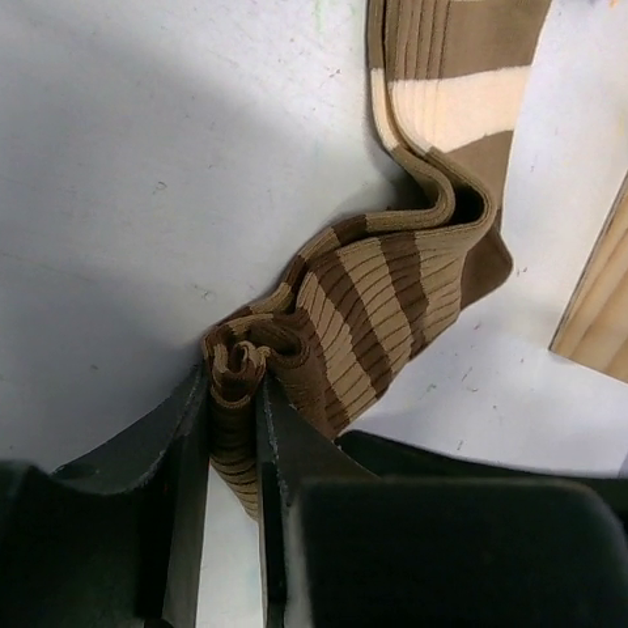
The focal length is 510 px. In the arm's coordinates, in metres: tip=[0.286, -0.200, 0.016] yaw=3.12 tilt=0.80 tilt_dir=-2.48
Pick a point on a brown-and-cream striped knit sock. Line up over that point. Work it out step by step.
Brown-and-cream striped knit sock: at (383, 280)
Going straight down, the gripper lands at: (217, 365)
Error right in the image ≈ 0.057 m
Error up in the image ≈ 0.019 m
Image right, in the arm's axes = (cos(yaw), sin(yaw)) = (cos(3.12), sin(3.12)) = (-1.000, 0.022)
Image up, in the arm's axes = (-sin(yaw), cos(yaw)) = (-0.022, -1.000)
Move = error right × image right + error up × image up = 0.057 × (-1.000, 0.022) + 0.019 × (-0.022, -1.000) = (-0.057, -0.018) m
Goal = tip + move = (0.286, -0.200) + (-0.057, -0.018) = (0.229, -0.218) m
Length of the move = √((-0.057)² + (-0.018)²) = 0.060 m
Lined up before the move (within 0.02 m)? 0.060 ≥ 0.02, so no
